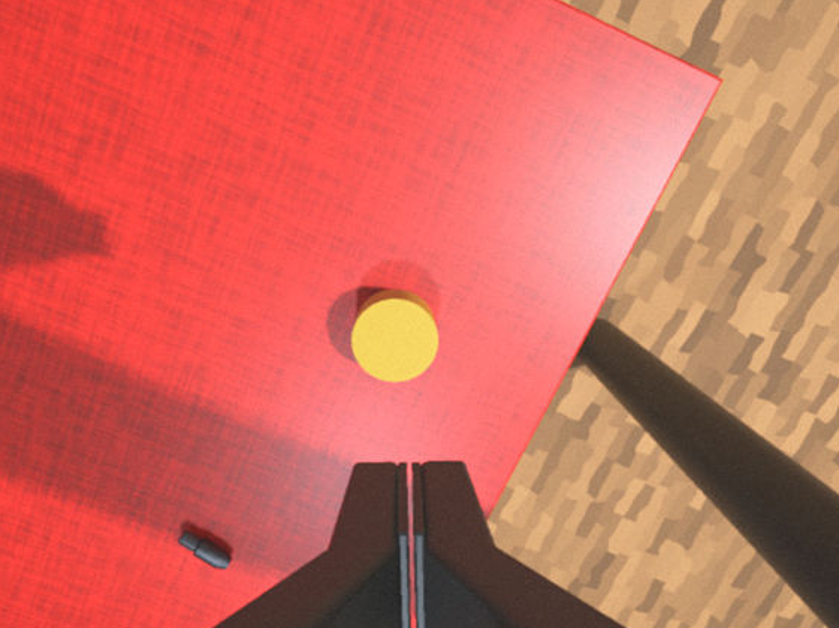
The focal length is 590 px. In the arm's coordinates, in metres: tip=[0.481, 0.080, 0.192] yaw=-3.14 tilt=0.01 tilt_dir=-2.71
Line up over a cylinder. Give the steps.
Cylinder: at (395, 335)
Where the gripper would land: (400, 271)
Offset right in the picture ≈ -0.003 m
Offset up in the picture ≈ -0.033 m
Picture right, in the arm's axes = (cos(yaw), sin(yaw)) = (cos(-3.14), sin(-3.14)) = (-1.000, -0.002)
Picture up, in the arm's axes = (-sin(yaw), cos(yaw)) = (0.002, -1.000)
Move = offset right × picture right + offset up × picture up = -0.003 × (-1.000, -0.002) + (-0.033) × (0.002, -1.000) = (0.003, 0.033) m
New position = tip + move = (0.481, 0.080) + (0.003, 0.033) = (0.484, 0.113) m
Length of the move = √(0.003² + 0.033²) = 0.033 m
Lined up already (within 0.02 m)? 0.033 ≥ 0.02, so no
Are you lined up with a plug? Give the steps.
Plug: at (205, 550)
Where the gripper would land: (400, 271)
Offset right in the picture ≈ -0.135 m
Offset up in the picture ≈ -0.186 m
Picture right, in the arm's axes = (cos(yaw), sin(yaw)) = (cos(-3.14), sin(-3.14)) = (-1.000, -0.002)
Picture up, in the arm's axes = (-sin(yaw), cos(yaw)) = (0.002, -1.000)
Move = offset right × picture right + offset up × picture up = -0.135 × (-1.000, -0.002) + (-0.186) × (0.002, -1.000) = (0.135, 0.186) m
New position = tip + move = (0.481, 0.080) + (0.135, 0.186) = (0.616, 0.266) m
Length of the move = √(0.135² + 0.186²) = 0.230 m
Lined up (within 0.02 m)? 0.230 ≥ 0.02, so no
